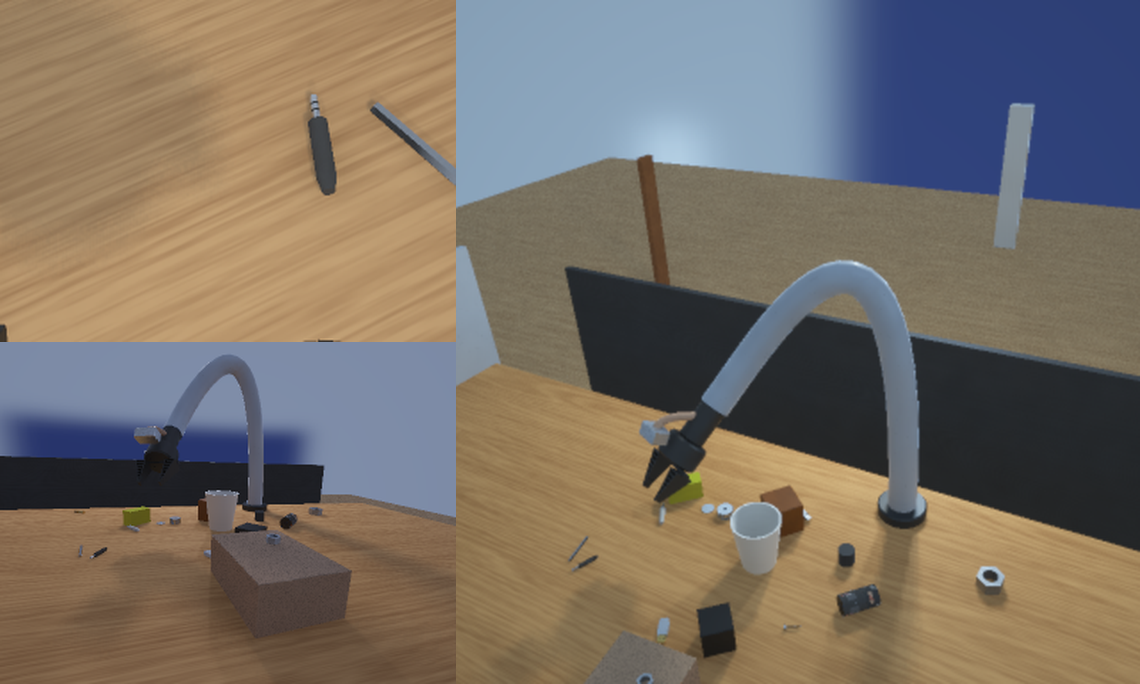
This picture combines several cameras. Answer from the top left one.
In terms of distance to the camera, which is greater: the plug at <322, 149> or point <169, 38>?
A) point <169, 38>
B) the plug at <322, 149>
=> A
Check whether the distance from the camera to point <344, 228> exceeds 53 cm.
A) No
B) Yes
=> A
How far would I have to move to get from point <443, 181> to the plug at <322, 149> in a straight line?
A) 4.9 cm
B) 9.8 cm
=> A
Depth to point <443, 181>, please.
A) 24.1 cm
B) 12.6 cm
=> A
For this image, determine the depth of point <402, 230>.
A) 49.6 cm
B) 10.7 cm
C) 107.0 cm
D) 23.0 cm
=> D
